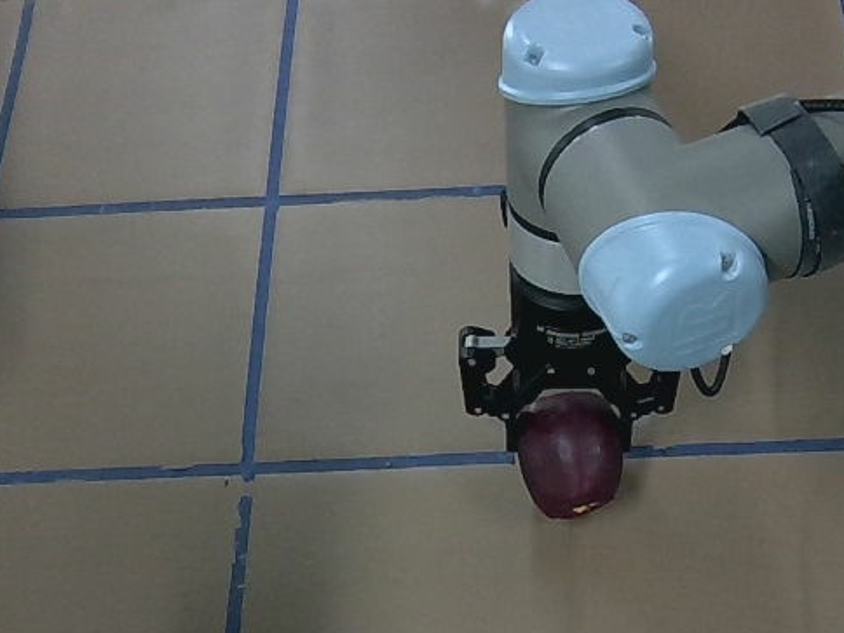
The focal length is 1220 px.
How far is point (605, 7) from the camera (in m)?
0.593
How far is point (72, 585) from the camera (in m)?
0.866
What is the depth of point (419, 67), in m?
1.043
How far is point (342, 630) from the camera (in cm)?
83.9
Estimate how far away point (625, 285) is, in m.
0.537
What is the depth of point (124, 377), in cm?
93.8
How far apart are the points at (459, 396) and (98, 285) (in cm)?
31.4
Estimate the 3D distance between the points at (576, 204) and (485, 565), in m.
0.348
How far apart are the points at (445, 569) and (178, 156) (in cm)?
44.5
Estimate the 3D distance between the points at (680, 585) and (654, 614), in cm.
2.8
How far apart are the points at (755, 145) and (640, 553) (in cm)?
36.5
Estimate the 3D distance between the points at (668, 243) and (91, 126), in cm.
70.4
